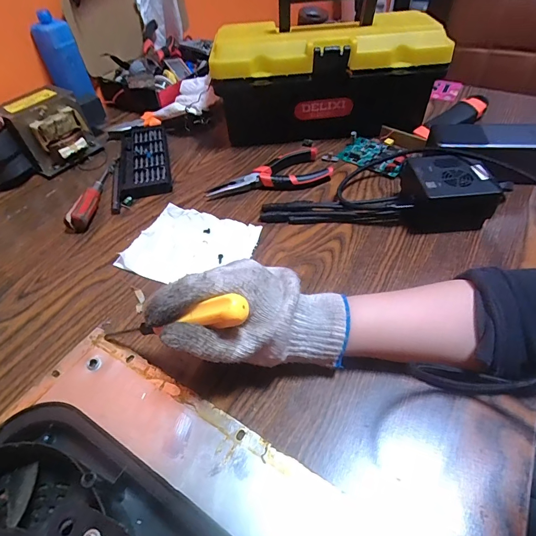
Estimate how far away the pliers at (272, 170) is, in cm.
47.0
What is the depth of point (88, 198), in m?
0.45
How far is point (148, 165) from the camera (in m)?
0.50
